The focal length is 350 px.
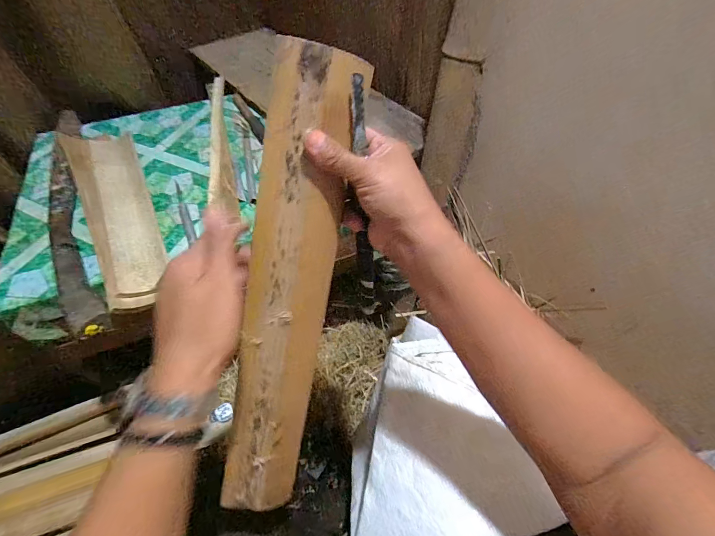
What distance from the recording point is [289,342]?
322mm

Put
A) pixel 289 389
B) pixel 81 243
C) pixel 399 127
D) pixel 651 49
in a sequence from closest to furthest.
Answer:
pixel 289 389 < pixel 651 49 < pixel 81 243 < pixel 399 127

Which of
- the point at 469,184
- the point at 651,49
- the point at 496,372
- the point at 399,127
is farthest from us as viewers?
the point at 469,184

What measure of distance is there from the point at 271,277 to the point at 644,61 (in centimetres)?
49.5

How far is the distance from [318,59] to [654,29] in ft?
1.340

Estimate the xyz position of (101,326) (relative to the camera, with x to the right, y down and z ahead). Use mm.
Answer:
(-283, 65, 392)

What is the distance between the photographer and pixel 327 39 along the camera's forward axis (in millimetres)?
698

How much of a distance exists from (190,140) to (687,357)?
3.105 ft

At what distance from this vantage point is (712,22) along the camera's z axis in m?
0.337

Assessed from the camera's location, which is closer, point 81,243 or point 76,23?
point 81,243

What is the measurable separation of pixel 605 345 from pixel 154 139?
944 mm

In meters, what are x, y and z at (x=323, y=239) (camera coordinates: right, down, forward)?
(-0.029, -0.025, 0.305)

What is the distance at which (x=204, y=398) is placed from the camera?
0.233 metres

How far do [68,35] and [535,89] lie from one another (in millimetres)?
845

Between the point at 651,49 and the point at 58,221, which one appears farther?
the point at 58,221

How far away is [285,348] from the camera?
32.3 centimetres

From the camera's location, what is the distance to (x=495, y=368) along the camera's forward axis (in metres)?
0.272

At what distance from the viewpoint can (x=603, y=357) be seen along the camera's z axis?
0.737 metres

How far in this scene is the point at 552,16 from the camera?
0.520m

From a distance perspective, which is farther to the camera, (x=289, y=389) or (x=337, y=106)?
(x=289, y=389)

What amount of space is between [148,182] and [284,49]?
409 millimetres

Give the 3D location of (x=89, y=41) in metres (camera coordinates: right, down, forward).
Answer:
(-0.520, -0.438, 0.687)

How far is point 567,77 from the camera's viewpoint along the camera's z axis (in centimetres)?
52.8
